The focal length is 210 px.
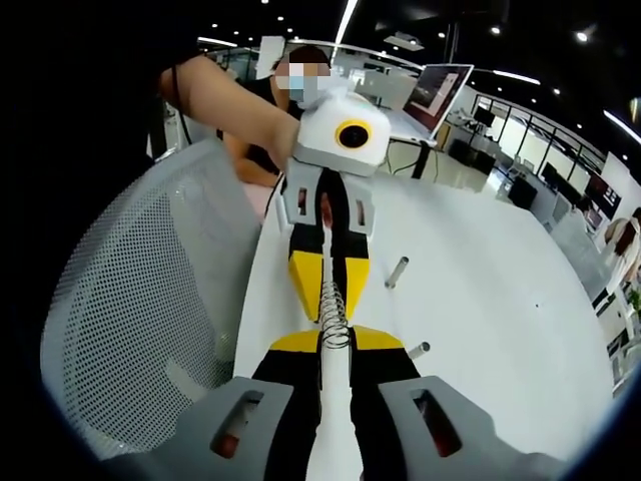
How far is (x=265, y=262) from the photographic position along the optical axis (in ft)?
0.98

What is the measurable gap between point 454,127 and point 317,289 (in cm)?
511.3

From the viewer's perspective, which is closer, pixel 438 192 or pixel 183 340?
pixel 183 340

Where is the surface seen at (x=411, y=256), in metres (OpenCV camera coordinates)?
(0.145, 0.033, 0.356)

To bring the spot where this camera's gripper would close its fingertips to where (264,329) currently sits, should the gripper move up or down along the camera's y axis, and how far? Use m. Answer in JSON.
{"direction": "down", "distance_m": 0.045}

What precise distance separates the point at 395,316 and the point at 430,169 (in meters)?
3.49

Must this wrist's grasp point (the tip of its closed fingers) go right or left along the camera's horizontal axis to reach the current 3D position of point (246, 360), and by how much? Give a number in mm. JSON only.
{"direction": "left", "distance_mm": 93}

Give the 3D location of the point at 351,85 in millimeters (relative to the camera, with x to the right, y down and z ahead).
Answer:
(19, -134, 153)

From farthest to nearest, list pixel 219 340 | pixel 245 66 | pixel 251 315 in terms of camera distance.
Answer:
pixel 245 66 > pixel 251 315 > pixel 219 340

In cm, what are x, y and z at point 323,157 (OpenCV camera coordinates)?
(-0.5, -6.5, 16.6)

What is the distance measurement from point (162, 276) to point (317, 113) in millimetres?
202

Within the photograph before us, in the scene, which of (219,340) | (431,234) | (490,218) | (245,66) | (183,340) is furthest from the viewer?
(245,66)

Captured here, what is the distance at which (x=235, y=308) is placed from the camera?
24.9cm

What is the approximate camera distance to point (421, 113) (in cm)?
51.0

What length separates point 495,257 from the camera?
398 mm

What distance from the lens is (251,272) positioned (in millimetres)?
280

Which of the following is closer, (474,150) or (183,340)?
(183,340)

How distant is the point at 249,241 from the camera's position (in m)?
0.32

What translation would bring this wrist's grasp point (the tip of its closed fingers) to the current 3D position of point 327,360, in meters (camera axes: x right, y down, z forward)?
(-0.006, 0.074, 0.082)

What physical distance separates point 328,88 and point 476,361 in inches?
14.65

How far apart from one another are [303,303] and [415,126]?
597 millimetres

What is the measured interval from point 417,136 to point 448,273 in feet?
1.10

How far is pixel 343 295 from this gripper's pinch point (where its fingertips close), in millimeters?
31

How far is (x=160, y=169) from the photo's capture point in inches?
6.55

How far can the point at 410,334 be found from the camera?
24.3cm

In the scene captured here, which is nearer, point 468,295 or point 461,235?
point 468,295

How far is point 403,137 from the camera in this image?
1.490 feet
